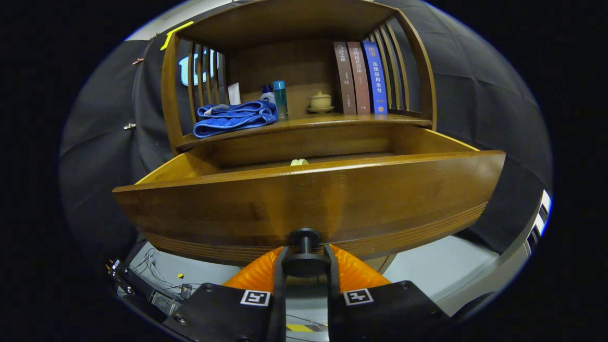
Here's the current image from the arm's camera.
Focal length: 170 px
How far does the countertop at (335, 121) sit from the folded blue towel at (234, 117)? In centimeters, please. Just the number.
20.5
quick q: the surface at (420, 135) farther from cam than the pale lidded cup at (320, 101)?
No
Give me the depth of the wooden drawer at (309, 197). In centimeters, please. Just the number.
12.0
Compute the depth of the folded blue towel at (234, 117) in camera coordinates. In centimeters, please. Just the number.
32.1
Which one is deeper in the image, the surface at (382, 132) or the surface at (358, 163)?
surface at (382, 132)
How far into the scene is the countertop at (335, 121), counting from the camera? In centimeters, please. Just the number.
27.5
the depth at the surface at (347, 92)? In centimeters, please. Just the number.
40.7
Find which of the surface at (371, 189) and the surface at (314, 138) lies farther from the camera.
surface at (314, 138)
